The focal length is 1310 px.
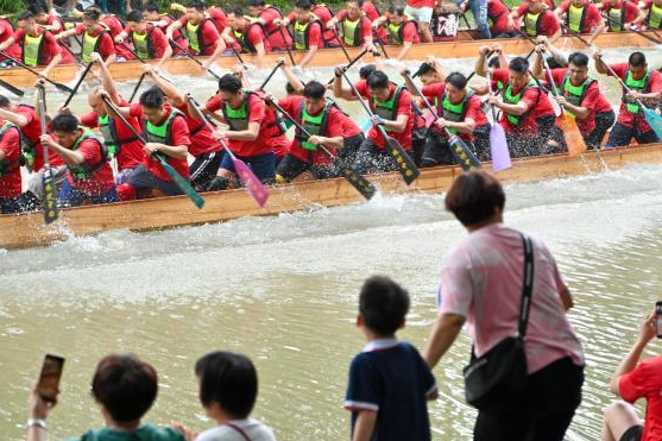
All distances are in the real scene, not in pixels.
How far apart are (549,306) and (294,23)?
13.7 meters

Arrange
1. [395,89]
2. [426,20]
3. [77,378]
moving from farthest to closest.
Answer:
[426,20], [395,89], [77,378]

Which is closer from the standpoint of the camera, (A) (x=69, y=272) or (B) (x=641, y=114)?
(A) (x=69, y=272)

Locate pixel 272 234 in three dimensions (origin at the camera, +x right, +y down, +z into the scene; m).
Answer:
(-0.47, 0.11, 10.52)

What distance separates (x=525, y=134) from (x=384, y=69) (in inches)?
235

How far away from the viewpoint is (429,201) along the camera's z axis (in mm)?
11405

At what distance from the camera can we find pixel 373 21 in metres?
18.4

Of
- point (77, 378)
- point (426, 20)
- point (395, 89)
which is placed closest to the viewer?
point (77, 378)

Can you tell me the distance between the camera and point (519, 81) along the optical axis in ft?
39.1

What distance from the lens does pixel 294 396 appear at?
23.8 feet

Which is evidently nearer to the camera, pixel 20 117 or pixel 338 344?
pixel 338 344

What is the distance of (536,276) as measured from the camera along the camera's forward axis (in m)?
4.39

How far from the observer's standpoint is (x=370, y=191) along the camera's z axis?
10.9m

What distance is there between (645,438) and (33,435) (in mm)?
2432

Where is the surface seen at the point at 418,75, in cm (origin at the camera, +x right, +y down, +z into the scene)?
(84, -139, 1247)

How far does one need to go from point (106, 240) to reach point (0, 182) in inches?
35.1

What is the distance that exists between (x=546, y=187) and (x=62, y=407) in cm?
617

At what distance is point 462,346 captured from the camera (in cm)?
822

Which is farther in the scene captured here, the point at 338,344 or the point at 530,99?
the point at 530,99

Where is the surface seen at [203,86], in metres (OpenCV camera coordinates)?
(-1.60, -1.69, 16.51)

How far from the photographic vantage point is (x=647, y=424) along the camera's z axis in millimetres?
5089

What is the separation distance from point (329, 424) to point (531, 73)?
6.52 metres

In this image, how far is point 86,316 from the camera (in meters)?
8.64
